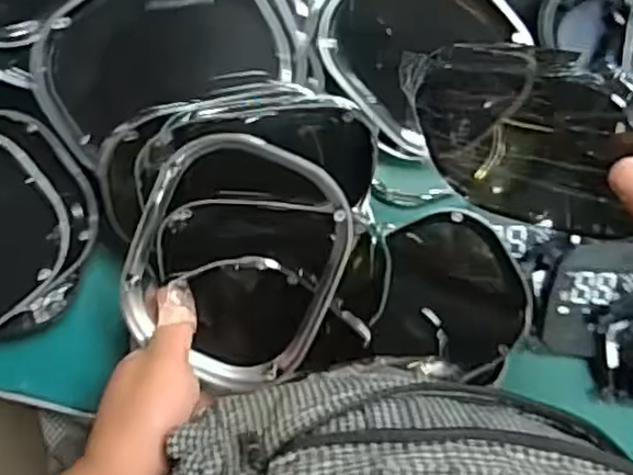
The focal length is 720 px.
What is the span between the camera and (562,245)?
54.4 centimetres

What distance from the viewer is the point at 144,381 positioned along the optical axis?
0.391 m

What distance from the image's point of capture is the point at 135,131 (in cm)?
39.2

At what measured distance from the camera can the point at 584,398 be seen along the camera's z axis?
1.959ft

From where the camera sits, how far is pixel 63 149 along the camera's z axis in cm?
43.1

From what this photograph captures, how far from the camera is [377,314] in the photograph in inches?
18.45

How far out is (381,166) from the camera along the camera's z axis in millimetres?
583

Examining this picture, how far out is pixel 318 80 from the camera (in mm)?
459
